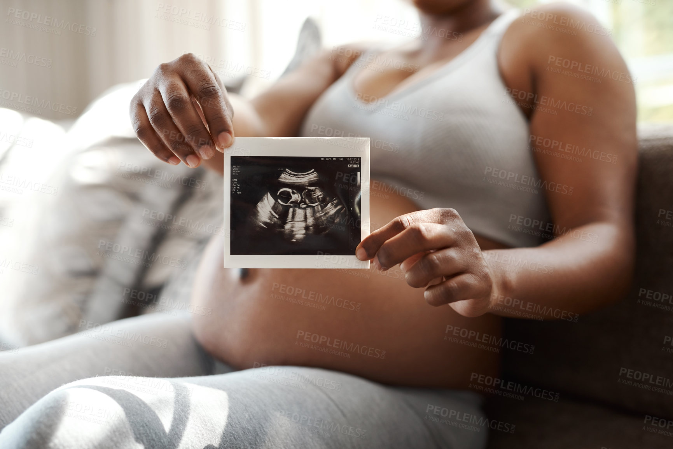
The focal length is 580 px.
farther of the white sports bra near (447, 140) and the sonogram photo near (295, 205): The white sports bra
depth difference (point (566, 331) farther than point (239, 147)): 16 cm
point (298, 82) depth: 71 cm
